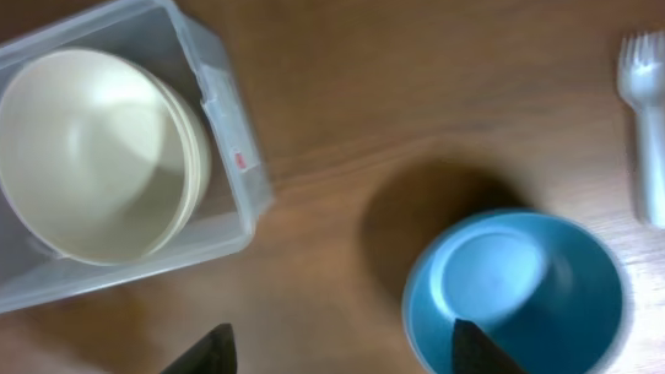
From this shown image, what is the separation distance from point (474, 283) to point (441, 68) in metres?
0.20

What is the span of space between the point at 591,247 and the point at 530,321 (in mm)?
96

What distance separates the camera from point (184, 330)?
433mm

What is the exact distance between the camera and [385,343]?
40.2 cm

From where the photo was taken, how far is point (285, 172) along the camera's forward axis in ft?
1.25

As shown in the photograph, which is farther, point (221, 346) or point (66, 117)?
point (66, 117)

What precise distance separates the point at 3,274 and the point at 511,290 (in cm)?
52.3

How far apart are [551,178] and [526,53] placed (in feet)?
0.36

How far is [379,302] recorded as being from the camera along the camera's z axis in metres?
0.39

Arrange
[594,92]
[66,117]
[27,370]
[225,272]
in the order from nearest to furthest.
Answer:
1. [594,92]
2. [66,117]
3. [225,272]
4. [27,370]

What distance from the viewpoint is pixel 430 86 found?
1.139 feet

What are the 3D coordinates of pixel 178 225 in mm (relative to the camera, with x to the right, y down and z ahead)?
(-118, 29, 305)

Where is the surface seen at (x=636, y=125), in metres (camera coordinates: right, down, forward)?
(0.253, -0.051, 0.330)

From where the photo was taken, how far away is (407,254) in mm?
380

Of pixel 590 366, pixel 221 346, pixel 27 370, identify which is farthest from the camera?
pixel 27 370

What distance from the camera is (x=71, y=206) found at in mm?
355

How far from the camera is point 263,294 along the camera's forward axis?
41.0 centimetres

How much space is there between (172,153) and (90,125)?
0.08 meters

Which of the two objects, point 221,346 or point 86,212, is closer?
point 221,346

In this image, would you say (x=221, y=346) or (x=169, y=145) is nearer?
(x=221, y=346)

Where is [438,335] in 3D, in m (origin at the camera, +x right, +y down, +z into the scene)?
(0.099, 0.138, 0.365)

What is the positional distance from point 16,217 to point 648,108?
617 millimetres

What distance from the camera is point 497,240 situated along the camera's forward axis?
0.36 meters
